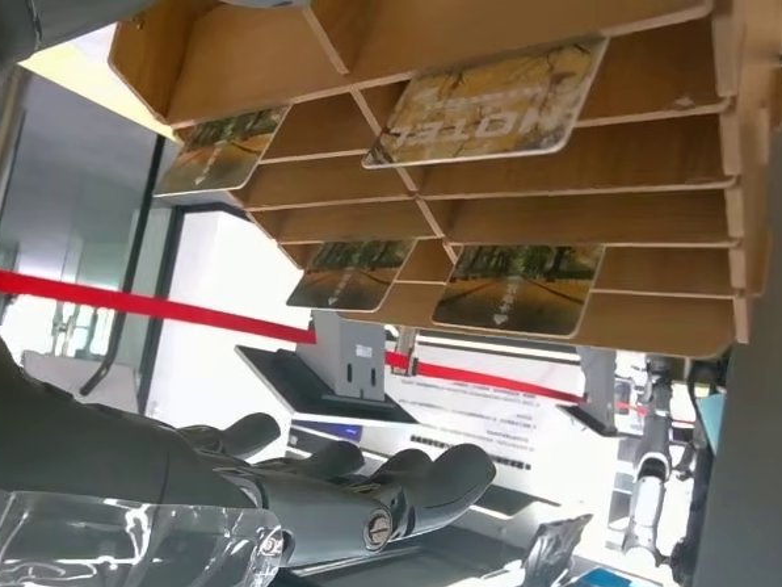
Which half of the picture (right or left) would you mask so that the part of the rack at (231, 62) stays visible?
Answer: right
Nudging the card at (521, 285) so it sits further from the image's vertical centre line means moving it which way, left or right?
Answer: right
